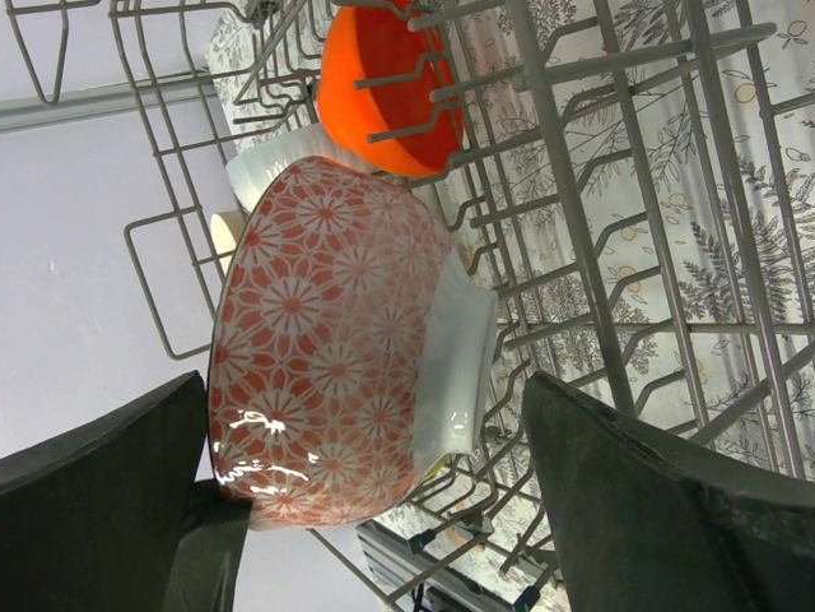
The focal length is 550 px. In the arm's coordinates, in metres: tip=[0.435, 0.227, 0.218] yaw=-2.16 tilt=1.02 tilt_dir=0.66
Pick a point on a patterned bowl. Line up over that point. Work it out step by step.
Patterned bowl: at (357, 319)
Going straight down, the gripper lands at: (765, 204)
Error right in the image ≈ 0.005 m, after correcting for the viewing angle (in raw pixels, the point is left of the landing spot)
Error up in the image ≈ 0.025 m, after correcting for the viewing angle (in raw pixels, the point is below the landing spot)
Image right, in the arm's axes = (cos(yaw), sin(yaw)) = (cos(-2.16), sin(-2.16)) = (-0.556, -0.831)
Image up, in the arm's axes = (-sin(yaw), cos(yaw)) = (0.831, -0.556)
Move = error right × image right + error up × image up = 0.005 × (-0.556, -0.831) + 0.025 × (0.831, -0.556) = (0.018, -0.018) m
New position = tip + move = (0.435, 0.227) + (0.018, -0.018) = (0.453, 0.209) m
Length of the move = √(0.018² + (-0.018)²) = 0.025 m
Lined up already (within 0.02 m)? 0.025 ≥ 0.02, so no
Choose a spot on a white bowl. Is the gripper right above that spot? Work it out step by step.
White bowl: at (256, 166)
Going straight down, the gripper lands at: (765, 204)
Error right in the image ≈ -0.245 m
Error up in the image ≈ -0.028 m, after correcting for the viewing angle (in raw pixels, the point is above the landing spot)
Image right, in the arm's axes = (cos(yaw), sin(yaw)) = (cos(-2.16), sin(-2.16)) = (-0.556, -0.831)
Image up, in the arm's axes = (-sin(yaw), cos(yaw)) = (0.831, -0.556)
Move = error right × image right + error up × image up = -0.245 × (-0.556, -0.831) + (-0.028) × (0.831, -0.556) = (0.113, 0.219) m
New position = tip + move = (0.435, 0.227) + (0.113, 0.219) = (0.548, 0.446) m
Length of the move = √(0.113² + 0.219²) = 0.246 m
Lined up (within 0.02 m)? 0.246 ≥ 0.02, so no
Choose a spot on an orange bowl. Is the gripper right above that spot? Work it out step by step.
Orange bowl: at (376, 50)
Going straight down, the gripper lands at: (765, 204)
Error right in the image ≈ -0.160 m
Error up in the image ≈ 0.051 m
Image right, in the arm's axes = (cos(yaw), sin(yaw)) = (cos(-2.16), sin(-2.16)) = (-0.556, -0.831)
Image up, in the arm's axes = (-sin(yaw), cos(yaw)) = (0.831, -0.556)
Move = error right × image right + error up × image up = -0.160 × (-0.556, -0.831) + 0.051 × (0.831, -0.556) = (0.131, 0.105) m
New position = tip + move = (0.435, 0.227) + (0.131, 0.105) = (0.566, 0.332) m
Length of the move = √(0.131² + 0.105²) = 0.168 m
Lined up (within 0.02 m)? 0.168 ≥ 0.02, so no
